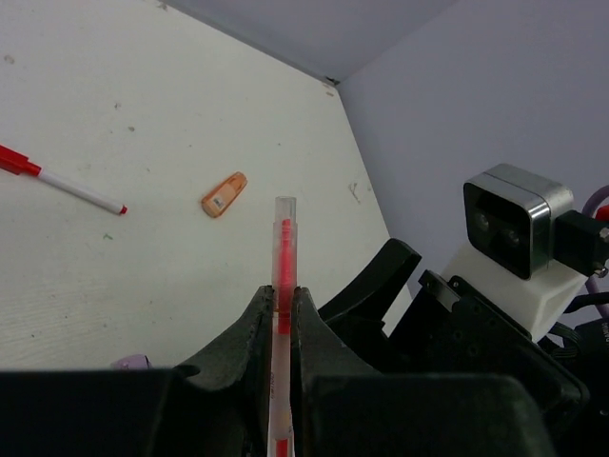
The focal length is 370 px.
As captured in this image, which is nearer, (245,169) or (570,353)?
(570,353)

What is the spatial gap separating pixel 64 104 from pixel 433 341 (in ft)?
1.20

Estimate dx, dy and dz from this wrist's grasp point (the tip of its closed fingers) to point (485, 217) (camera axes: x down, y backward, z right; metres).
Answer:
(-0.031, -0.020, 0.088)

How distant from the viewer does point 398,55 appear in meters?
0.82

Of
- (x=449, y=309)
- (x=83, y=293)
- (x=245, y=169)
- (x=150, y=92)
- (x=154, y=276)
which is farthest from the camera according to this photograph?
(x=245, y=169)

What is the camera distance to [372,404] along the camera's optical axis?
1.31 inches

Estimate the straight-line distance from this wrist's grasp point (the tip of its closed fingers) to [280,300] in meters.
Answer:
0.009

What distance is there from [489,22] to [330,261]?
22.25 inches

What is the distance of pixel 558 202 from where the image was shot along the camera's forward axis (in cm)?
14.8

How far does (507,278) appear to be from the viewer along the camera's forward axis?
173mm

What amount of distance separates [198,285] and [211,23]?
0.43m

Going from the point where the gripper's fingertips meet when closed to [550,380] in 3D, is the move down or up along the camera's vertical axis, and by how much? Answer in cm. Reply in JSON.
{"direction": "down", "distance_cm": 2.9}

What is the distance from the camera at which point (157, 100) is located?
0.42 m

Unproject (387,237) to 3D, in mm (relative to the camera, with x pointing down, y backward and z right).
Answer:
(13, -777, 162)

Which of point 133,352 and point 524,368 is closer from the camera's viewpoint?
point 524,368

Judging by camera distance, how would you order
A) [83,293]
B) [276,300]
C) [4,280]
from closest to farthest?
[276,300] → [4,280] → [83,293]

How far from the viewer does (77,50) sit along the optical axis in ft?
1.20

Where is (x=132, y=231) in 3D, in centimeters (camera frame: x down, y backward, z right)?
(0.0, -34.4, -16.6)

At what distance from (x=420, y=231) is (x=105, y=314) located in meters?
0.65

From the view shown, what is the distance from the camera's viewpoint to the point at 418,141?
79.9cm

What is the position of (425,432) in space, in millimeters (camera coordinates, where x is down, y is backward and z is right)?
(17, -31, 10)

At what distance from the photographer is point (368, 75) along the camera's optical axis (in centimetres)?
86.0

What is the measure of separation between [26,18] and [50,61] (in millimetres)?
42

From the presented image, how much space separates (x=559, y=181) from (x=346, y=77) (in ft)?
1.67

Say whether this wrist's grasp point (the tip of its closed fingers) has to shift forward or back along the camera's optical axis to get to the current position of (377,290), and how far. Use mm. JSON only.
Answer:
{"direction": "forward", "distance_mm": 44}

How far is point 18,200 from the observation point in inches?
11.06
